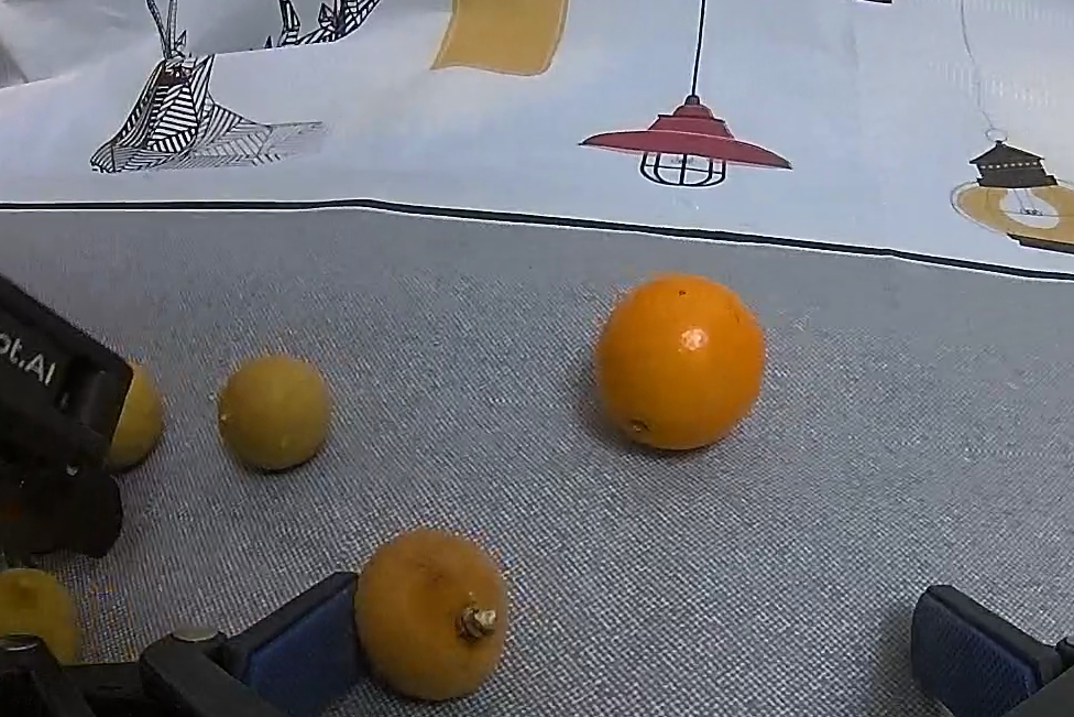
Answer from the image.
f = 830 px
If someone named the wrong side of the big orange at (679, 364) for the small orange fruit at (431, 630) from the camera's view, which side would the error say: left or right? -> Right
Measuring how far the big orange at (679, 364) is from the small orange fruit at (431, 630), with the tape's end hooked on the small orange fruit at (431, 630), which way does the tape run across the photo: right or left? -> Right
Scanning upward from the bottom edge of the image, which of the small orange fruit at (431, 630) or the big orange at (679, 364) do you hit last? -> The big orange
